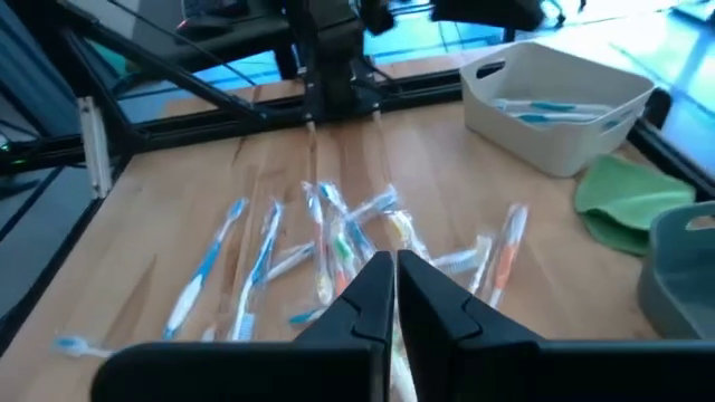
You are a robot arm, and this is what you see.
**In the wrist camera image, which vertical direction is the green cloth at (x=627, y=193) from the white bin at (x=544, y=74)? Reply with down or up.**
down

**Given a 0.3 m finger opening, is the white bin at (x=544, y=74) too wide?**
no

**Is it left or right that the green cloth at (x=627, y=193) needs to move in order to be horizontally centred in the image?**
left

